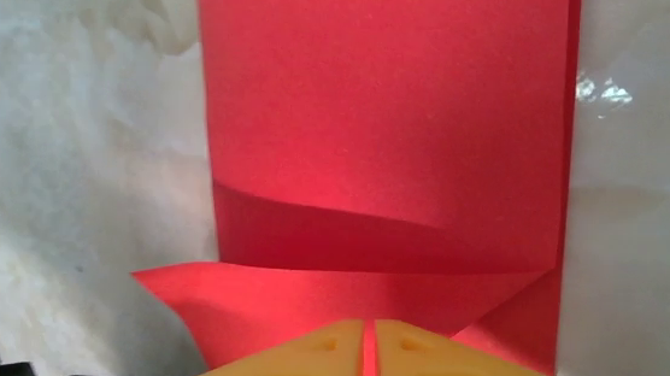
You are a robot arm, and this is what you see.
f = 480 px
Q: camera image wise should i go up or down to be aiming at the red paper at pixel (389, 10)
A) down
B) up
A: B
